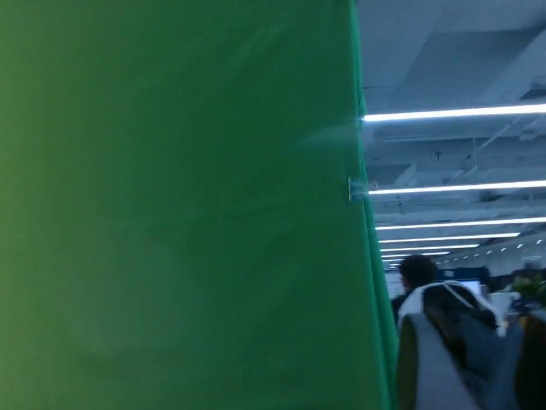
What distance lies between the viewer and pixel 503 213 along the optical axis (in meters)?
4.073

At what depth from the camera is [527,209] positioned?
402.4 centimetres

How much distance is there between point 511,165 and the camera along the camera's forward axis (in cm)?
405.1

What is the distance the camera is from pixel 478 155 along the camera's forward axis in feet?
13.417

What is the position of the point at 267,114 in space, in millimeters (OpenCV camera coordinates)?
(-3, -58, 330)

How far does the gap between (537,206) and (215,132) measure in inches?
166.81

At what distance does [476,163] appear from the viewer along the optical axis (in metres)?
4.083

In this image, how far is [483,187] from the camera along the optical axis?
13.315 feet

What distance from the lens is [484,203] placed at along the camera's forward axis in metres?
4.084

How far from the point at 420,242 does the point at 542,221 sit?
986 millimetres

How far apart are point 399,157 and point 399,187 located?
0.800ft

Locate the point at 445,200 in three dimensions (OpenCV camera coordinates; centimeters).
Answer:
(138.5, -3.4, 410.7)

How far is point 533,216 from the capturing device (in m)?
4.018

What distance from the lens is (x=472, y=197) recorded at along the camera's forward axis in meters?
4.089

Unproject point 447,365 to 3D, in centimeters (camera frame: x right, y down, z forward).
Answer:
(3.0, 2.8, 8.8)
